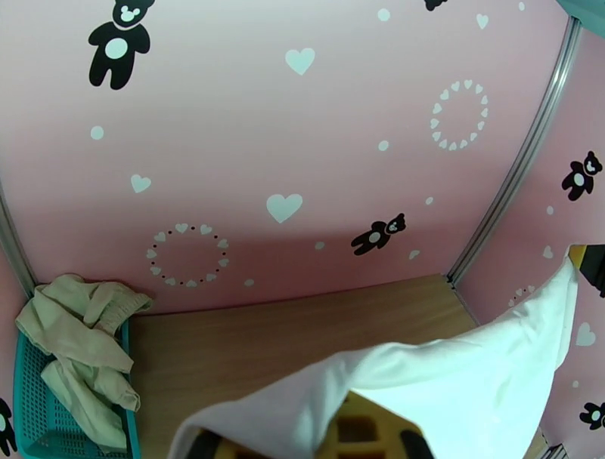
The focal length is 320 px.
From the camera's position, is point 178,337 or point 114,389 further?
point 178,337

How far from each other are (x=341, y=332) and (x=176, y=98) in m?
0.599

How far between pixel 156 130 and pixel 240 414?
44.3cm

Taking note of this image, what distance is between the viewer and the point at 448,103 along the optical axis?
541 millimetres

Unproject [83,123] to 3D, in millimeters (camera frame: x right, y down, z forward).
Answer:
(-325, -163, 348)

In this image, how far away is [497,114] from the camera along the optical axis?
23.44 inches

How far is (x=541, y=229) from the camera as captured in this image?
2.242ft

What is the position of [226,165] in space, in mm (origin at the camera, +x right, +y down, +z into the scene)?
(-129, -112, 491)

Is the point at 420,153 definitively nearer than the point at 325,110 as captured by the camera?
No

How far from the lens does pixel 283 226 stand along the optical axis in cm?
61.7

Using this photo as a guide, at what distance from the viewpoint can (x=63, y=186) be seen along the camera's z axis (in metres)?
0.391

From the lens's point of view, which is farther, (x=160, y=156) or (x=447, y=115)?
(x=447, y=115)

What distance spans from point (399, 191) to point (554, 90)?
0.548 meters

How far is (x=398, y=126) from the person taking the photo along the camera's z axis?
0.548m

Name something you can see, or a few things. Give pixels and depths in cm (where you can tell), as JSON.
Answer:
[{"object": "teal basket", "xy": [31, 408]}, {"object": "cream garment", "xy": [83, 347], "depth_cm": 39.9}, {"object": "shirt", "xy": [454, 377]}]

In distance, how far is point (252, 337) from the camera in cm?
66.3

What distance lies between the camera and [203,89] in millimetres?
396

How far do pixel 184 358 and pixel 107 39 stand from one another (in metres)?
0.587
